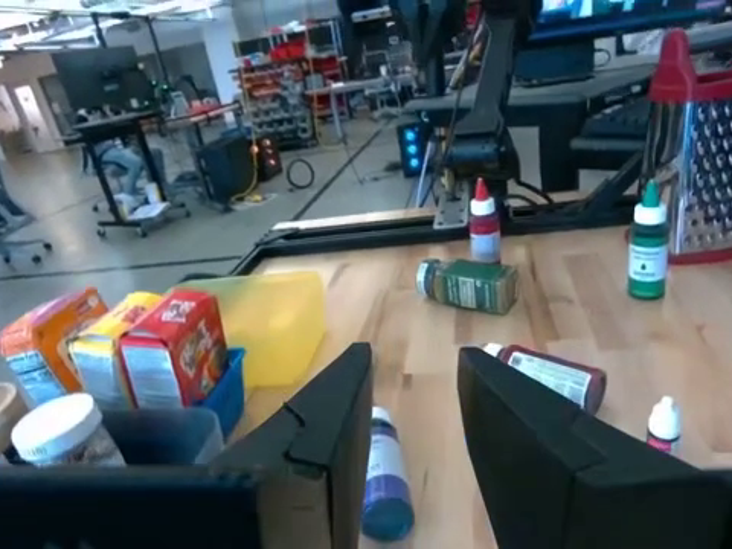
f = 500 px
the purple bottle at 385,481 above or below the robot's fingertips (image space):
Below.
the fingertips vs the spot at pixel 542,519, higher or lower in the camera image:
Higher.
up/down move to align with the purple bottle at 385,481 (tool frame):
Down by 0.19 m.
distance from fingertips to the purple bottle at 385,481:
0.25 m.
